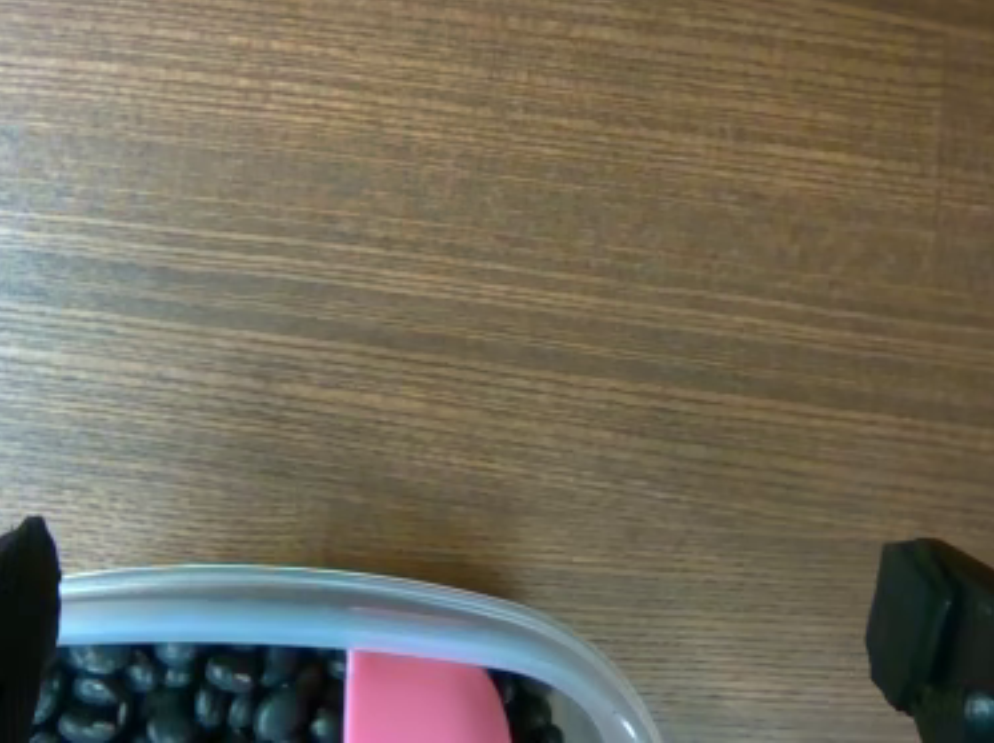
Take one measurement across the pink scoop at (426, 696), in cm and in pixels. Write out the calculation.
Physical size ≈ 3.1 cm
Endpoints: (347, 696), (496, 696)
Apparent size = 496 - 347 = 149 px
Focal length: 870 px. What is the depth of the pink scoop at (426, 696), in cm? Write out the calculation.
Distance = focal length × physical size / apparent size = 870 × 3.1 / 149 = 18.1 cm
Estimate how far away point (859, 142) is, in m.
0.254
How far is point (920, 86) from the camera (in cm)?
25.6
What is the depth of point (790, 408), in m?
0.247
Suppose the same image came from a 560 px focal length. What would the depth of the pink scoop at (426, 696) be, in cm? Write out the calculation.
Distance = focal length × physical size / apparent size = 560 × 3.1 / 149 = 11.7 cm
